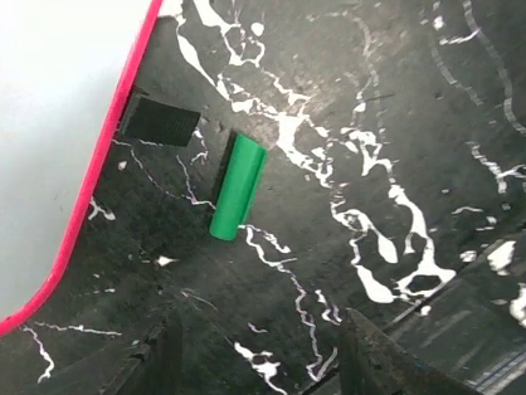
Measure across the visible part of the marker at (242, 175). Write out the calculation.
Actual size ≈ 4.0 cm
Endpoints: (225, 239), (252, 141)
Apparent size = √((252 - 225)² + (239 - 141)²) = 102 px
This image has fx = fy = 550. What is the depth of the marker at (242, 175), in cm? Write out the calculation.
Depth = focal length · actual size / apparent size = 550 · 4.0 / 102 = 21.6 cm
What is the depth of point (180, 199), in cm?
21.9
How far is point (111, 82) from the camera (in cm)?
15.9
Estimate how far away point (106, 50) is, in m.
0.151
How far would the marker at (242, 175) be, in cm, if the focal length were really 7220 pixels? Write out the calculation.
Depth = focal length · actual size / apparent size = 7220 · 4.0 / 102 = 283.1 cm
